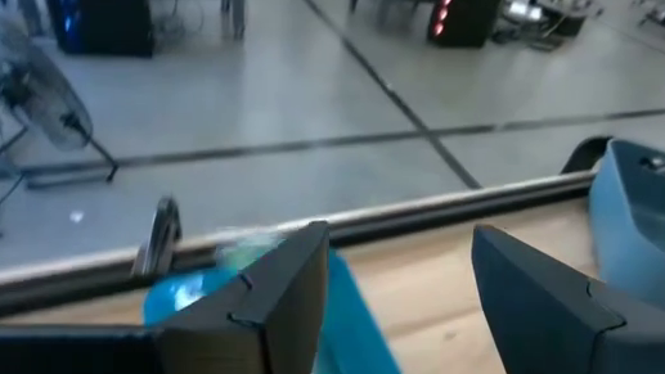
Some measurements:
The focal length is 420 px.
the spot at pixel <299, 50> depth (from camera): 9.9 feet.
direct distance the spot at pixel <570, 35>–the spot at pixel <299, 50>: 10.6 feet.
estimated depth of the spot at pixel <609, 84>: 11.0 feet.
the spot at pixel <43, 34> camera range: 8.5 feet.
sensor-to-spot at pixel <274, 126> distance: 7.1 feet.
the spot at pixel <600, 77> z-depth: 11.4 feet.
range the spot at pixel <600, 77> to the spot at pixel <318, 8>: 8.6 feet.
